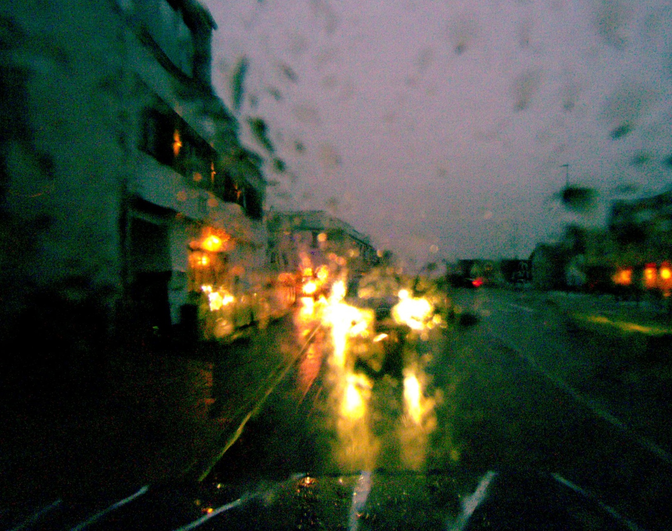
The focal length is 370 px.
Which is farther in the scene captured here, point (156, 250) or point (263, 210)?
point (263, 210)

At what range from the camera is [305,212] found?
2417 inches

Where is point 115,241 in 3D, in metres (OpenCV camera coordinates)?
(-4.66, -0.49, 8.36)

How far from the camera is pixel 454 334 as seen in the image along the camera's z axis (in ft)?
34.6

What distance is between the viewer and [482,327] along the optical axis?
1195 cm

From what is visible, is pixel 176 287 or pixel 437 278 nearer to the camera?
pixel 176 287

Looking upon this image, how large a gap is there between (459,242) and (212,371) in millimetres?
9370

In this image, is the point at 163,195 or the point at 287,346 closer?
the point at 287,346

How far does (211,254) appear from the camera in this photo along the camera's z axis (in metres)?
13.9

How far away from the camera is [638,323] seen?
10.1 m

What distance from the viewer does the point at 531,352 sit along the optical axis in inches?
295

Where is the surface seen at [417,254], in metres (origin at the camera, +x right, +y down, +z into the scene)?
(3.06, -0.38, 13.46)

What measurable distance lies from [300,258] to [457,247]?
157 feet

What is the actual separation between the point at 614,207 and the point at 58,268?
5836cm

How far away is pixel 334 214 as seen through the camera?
63.1 metres

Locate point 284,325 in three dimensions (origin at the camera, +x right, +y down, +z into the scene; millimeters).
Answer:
(-1853, 2224, 13799)

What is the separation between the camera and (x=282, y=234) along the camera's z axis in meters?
60.7

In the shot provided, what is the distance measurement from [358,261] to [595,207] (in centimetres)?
3971

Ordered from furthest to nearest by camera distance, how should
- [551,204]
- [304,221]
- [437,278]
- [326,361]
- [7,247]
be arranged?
[304,221] → [437,278] → [551,204] → [7,247] → [326,361]

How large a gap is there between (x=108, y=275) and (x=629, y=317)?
49.5ft

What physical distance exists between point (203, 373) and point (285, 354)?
2.08m

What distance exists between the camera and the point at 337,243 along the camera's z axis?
58383mm

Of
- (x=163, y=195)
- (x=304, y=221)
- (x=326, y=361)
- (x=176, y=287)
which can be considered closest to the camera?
(x=326, y=361)
